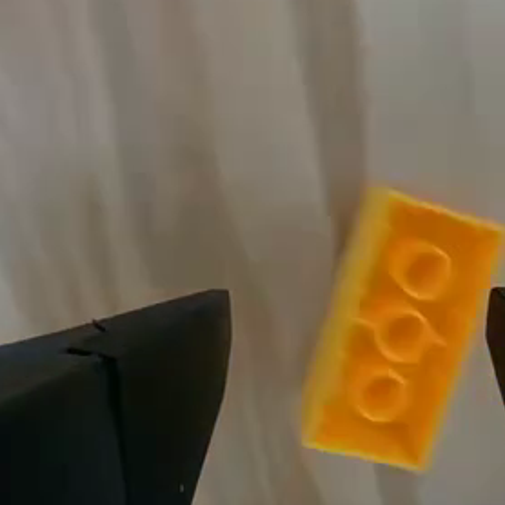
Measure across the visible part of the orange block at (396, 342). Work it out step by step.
Physical span ≈ 6.2 cm
Endpoints: (360, 457), (440, 208)
Span in pixels = √((440 − 360)² + (457 − 208)²) = 262 px
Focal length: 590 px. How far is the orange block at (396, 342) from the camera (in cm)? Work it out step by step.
Depth = focal length × physical span / span in pixels = 590 × 6.2 / 262 = 14.0 cm
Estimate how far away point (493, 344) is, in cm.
10.5
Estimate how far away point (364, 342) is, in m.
0.14
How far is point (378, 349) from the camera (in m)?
0.14
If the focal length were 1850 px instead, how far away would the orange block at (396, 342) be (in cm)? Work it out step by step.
Depth = focal length × physical span / span in pixels = 1850 × 6.2 / 262 = 43.8 cm
